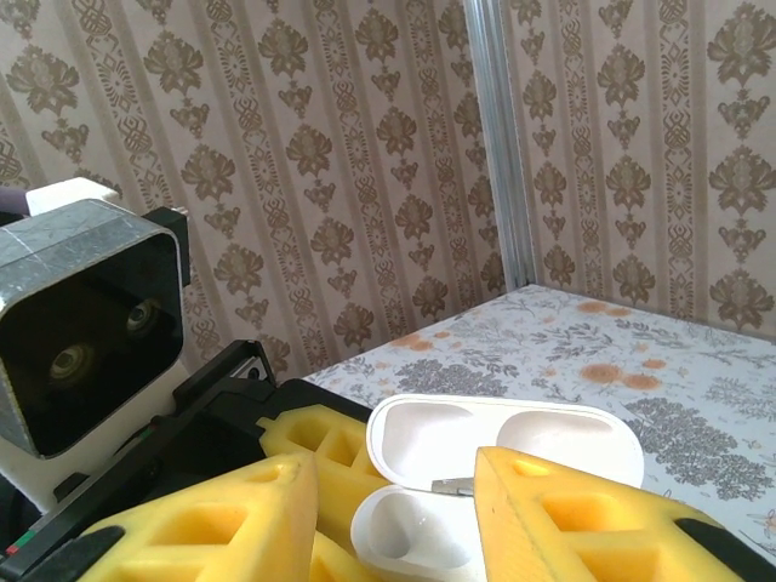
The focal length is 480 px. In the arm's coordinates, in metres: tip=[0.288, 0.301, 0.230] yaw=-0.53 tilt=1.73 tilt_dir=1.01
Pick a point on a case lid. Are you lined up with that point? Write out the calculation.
Case lid: at (424, 437)
Going straight down, the gripper lands at: (417, 550)
Gap right in the image ≈ 0.007 m
Gap up in the image ≈ 0.017 m
Image right, in the arm's axes = (cos(yaw), sin(yaw)) = (cos(-0.53), sin(-0.53)) = (0.863, -0.506)
Image up, in the arm's axes = (-sin(yaw), cos(yaw)) = (0.506, 0.863)
Move = gap right × image right + gap up × image up = 0.007 × (0.863, -0.506) + 0.017 × (0.506, 0.863) = (0.015, 0.011) m
New position = tip + move = (0.288, 0.301) + (0.015, 0.011) = (0.303, 0.312) m
Length of the move = √(0.015² + 0.011²) = 0.019 m
Lined up (within 0.02 m)? 0.019 < 0.02, so yes
